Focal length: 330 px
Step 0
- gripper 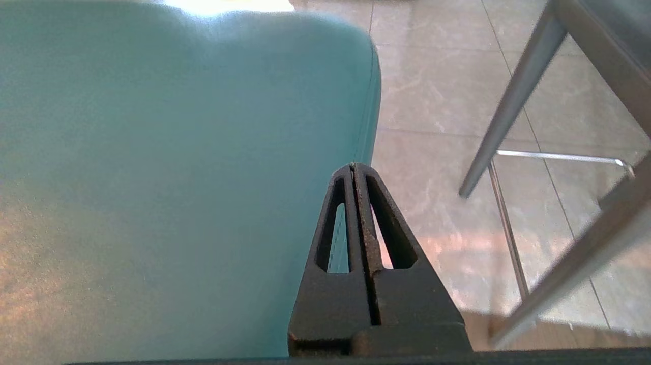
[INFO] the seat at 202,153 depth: 225 mm
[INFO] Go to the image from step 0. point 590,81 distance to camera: 1362 mm
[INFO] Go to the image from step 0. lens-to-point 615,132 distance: 1164 mm
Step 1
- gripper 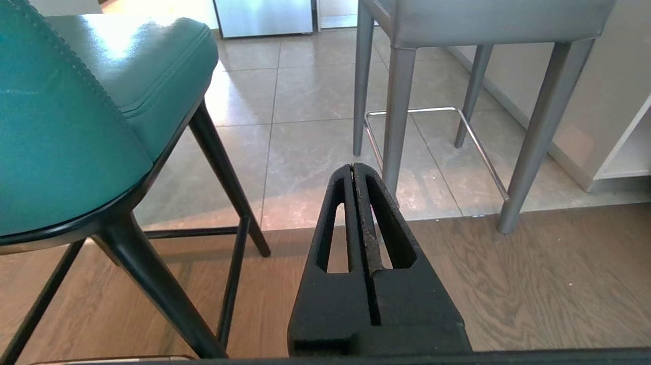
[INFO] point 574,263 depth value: 869 mm
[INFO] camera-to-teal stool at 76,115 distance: 231 mm
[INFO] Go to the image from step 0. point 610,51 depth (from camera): 425 mm
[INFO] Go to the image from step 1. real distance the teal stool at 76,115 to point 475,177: 1140 mm
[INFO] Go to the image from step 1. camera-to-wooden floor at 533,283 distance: 829 mm
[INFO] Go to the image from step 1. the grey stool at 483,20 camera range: 567 mm
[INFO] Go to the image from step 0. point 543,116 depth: 1223 mm
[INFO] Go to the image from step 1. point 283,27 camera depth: 2247 mm
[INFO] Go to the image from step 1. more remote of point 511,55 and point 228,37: Point 228,37
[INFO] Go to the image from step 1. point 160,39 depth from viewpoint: 408 mm
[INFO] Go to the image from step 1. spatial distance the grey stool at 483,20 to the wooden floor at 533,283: 654 mm
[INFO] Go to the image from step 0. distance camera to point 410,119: 1215 mm
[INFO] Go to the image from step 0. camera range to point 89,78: 264 mm
